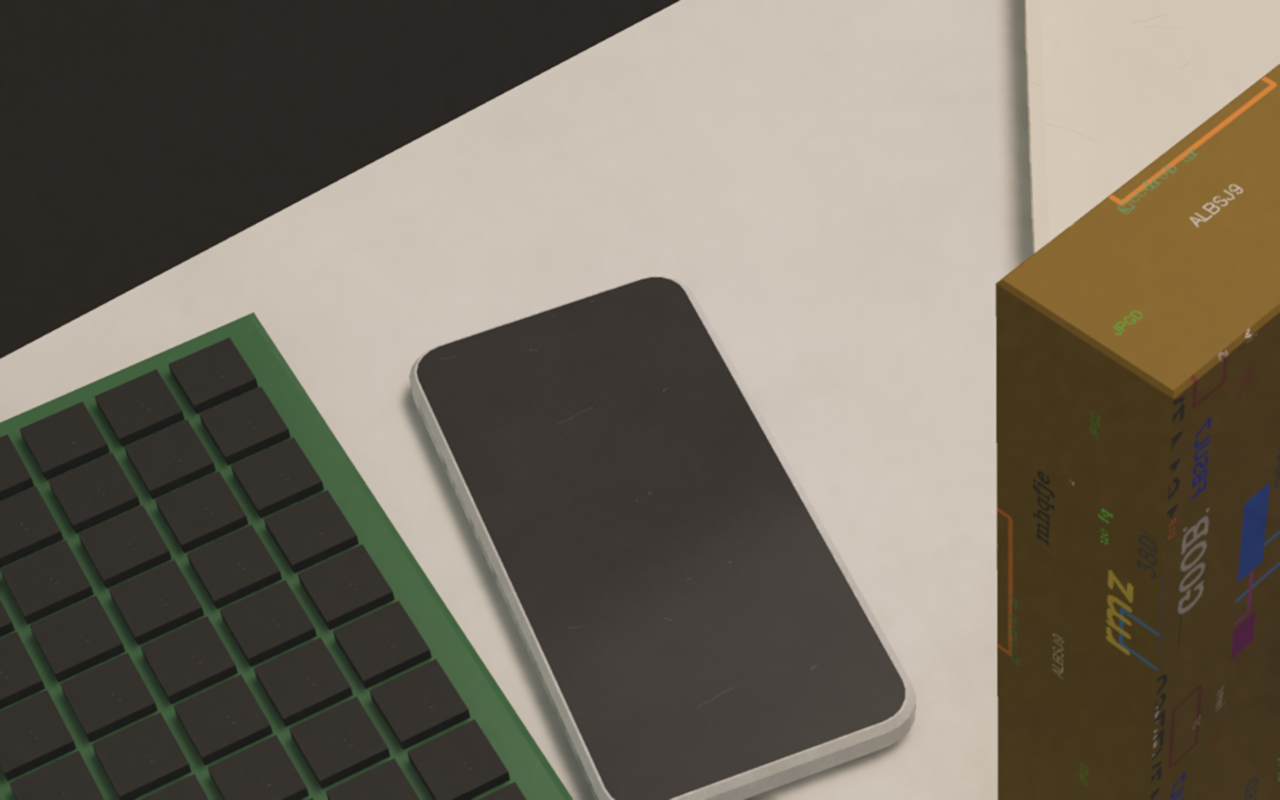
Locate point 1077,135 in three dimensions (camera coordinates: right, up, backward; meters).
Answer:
(0.110, 0.067, -0.777)

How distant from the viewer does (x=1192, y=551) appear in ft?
1.71

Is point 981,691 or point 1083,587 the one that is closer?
point 1083,587

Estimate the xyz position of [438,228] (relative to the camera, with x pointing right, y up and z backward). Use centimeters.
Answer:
(-5.1, 4.3, -77.9)

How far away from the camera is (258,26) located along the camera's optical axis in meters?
0.93

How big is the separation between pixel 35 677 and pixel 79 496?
52 mm

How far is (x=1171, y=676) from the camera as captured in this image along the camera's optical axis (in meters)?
0.54

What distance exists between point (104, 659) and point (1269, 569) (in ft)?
0.87

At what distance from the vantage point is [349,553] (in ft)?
2.25

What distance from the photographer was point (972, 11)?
0.82 meters

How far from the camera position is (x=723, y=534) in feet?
2.27

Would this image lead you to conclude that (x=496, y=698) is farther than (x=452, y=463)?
No

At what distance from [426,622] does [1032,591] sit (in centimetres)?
16.9

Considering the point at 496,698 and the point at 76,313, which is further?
the point at 76,313

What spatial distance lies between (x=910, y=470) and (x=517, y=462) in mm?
91

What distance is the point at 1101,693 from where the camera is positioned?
0.56 metres

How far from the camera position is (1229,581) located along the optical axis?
0.54 m
